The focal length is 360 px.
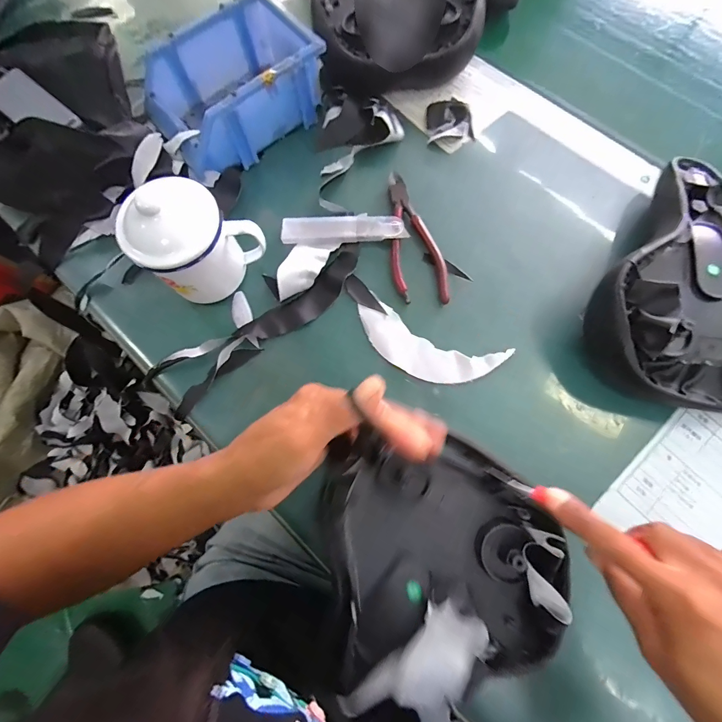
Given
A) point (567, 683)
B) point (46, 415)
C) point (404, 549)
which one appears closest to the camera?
point (404, 549)

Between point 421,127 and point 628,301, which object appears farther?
point 421,127

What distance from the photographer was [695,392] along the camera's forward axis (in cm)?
30.3

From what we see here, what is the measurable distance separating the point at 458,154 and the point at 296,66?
0.637ft

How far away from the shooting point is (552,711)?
1.215 feet

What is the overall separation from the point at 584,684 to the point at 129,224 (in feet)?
1.968

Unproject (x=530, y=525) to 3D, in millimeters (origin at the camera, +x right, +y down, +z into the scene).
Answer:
(123, 120, 266)

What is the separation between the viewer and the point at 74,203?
0.388 metres

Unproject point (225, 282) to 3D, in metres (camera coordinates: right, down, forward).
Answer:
(-0.134, -0.078, 0.362)

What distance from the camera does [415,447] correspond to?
20.8 cm

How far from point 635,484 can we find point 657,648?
0.164m

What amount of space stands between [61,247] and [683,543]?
0.588 meters

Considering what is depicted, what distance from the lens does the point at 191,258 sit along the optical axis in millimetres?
304

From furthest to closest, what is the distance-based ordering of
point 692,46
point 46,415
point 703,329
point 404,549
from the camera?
point 46,415 > point 692,46 > point 703,329 > point 404,549

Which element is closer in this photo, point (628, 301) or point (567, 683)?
point (628, 301)

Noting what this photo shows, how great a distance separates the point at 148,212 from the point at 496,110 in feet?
1.334

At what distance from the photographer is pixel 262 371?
362 millimetres

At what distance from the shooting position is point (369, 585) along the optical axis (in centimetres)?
26.8

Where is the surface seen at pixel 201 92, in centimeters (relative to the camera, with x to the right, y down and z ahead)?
(-19.1, -32.3, 43.8)

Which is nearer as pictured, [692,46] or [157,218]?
[157,218]

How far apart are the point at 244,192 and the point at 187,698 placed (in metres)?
0.429

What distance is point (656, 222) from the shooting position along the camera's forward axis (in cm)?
34.4

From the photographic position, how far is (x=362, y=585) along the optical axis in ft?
0.874
